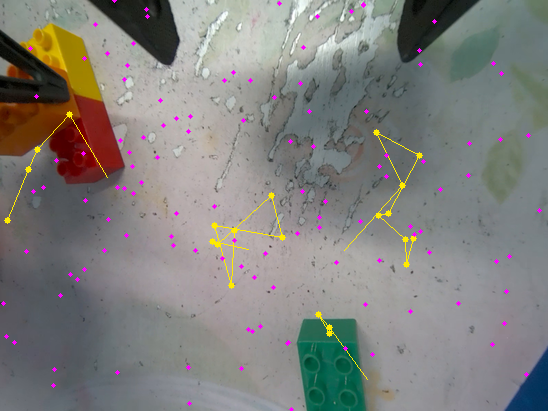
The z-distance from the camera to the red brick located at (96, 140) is 158 mm.
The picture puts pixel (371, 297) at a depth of 132 mm.
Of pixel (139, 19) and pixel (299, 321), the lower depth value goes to pixel (139, 19).
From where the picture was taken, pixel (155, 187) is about 166 mm away.
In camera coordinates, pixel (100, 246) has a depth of 188 mm.
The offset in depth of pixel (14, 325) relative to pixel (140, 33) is 155 mm.
